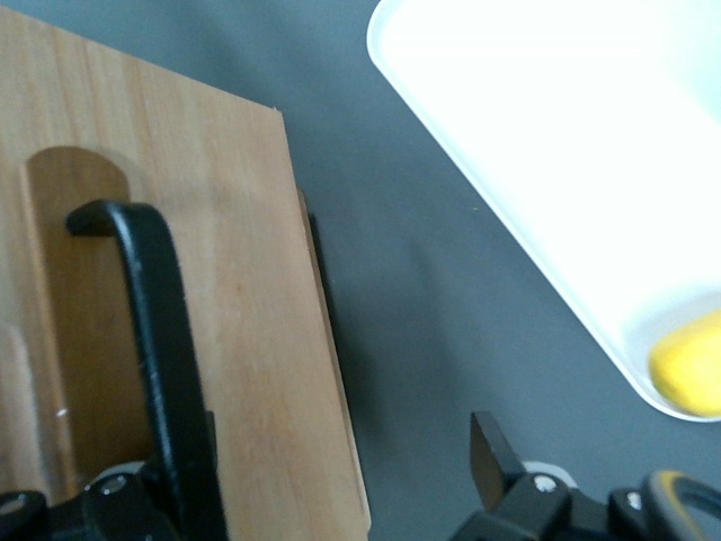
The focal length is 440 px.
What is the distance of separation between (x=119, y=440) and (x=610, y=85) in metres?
0.329

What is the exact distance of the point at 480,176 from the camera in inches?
13.04

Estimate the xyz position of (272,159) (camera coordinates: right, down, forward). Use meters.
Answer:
(-0.052, -0.062, 0.242)

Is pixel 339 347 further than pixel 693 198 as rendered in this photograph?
Yes

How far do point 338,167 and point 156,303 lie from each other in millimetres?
314

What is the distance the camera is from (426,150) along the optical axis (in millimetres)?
355

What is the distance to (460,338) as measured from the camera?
351 mm

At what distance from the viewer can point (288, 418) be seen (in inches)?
8.02

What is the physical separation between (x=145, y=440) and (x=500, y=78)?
0.315 meters

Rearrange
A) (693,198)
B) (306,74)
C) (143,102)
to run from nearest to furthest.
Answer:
(143,102), (693,198), (306,74)

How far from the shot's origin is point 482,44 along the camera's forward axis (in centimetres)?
32.3

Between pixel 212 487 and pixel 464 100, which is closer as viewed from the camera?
pixel 212 487

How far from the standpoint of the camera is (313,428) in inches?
8.43

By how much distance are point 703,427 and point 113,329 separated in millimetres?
331

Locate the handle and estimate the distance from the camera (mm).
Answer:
[158,339], 106 mm

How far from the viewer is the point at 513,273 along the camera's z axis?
0.324 meters

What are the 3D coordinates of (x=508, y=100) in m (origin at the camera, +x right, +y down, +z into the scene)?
(0.105, -0.125, 0.316)

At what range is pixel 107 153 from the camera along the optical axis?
0.545ft
